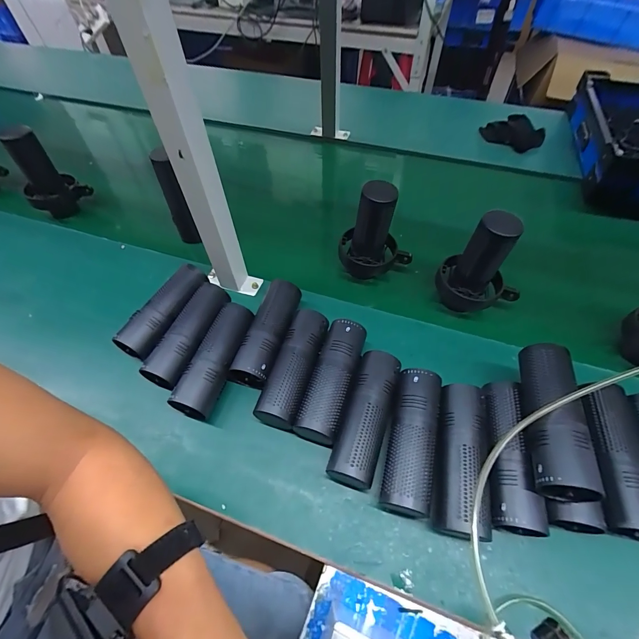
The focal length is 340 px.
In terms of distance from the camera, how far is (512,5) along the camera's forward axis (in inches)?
67.04

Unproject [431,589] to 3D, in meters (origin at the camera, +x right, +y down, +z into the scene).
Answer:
(0.117, 0.282, 0.352)

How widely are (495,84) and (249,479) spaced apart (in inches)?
106.52

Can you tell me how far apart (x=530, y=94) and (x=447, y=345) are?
80.35 inches

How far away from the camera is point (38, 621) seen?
317 millimetres

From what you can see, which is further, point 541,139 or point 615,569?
point 541,139

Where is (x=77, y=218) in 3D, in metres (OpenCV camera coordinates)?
(-0.533, -0.223, 0.743)

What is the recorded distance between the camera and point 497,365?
1.659 ft

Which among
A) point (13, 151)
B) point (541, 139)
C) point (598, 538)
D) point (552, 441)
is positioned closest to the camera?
point (552, 441)

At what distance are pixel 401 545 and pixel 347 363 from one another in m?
0.212

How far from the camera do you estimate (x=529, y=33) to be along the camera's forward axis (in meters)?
1.961

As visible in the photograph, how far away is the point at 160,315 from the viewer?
49.8 cm

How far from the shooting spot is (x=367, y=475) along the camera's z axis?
0.373 metres

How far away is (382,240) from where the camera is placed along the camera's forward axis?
55.6 cm

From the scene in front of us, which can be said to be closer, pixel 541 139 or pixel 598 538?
pixel 598 538

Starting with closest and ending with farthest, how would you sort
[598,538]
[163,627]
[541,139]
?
1. [163,627]
2. [598,538]
3. [541,139]

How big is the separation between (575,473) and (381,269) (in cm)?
36.0

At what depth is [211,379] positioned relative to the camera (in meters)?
0.441

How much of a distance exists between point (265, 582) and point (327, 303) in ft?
1.270

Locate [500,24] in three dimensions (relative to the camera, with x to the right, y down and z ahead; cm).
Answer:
(96.7, -157.2, 179.7)

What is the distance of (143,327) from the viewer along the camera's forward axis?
0.487m

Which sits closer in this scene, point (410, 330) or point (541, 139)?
point (410, 330)

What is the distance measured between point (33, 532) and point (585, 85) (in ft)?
4.748
